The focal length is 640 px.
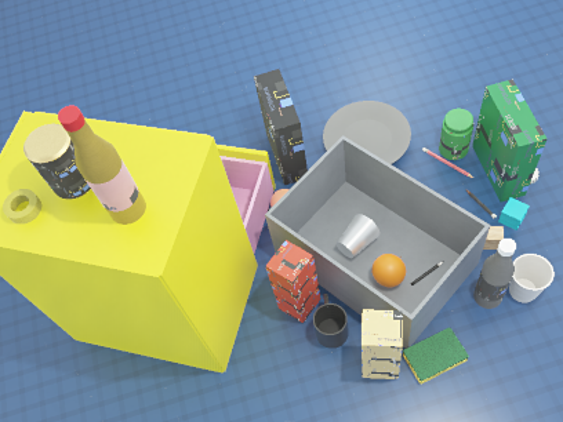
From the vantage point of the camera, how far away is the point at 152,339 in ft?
4.196

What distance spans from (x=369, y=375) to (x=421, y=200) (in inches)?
15.38

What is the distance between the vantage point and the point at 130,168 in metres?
1.076

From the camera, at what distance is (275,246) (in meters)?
1.473

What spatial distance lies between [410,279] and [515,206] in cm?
28.7

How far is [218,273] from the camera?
4.016ft

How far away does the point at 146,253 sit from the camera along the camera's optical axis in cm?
98.7

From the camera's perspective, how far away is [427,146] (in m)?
1.610

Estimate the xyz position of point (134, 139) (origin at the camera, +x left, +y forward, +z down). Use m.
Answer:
(0.251, 1.108, -0.121)

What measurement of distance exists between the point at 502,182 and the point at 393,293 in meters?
0.352

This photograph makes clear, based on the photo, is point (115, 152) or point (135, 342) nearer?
point (115, 152)

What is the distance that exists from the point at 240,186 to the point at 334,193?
232 mm

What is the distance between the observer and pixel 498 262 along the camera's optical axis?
1.224m

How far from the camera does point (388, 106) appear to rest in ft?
5.457

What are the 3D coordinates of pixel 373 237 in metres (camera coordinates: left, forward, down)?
(-0.207, 1.443, 0.061)
